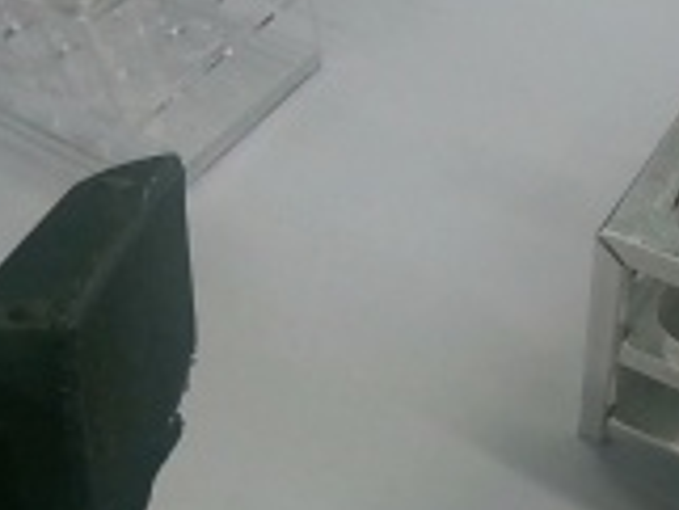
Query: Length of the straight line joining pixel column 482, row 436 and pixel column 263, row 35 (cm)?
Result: approx. 16.8 centimetres
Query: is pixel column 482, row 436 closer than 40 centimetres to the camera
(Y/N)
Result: Y
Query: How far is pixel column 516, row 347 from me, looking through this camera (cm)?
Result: approx. 23.5 centimetres
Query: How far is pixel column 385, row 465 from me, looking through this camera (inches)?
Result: approx. 8.6 inches
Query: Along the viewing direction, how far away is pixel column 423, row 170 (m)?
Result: approx. 0.281 metres
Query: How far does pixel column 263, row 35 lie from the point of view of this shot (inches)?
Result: approx. 12.6 inches
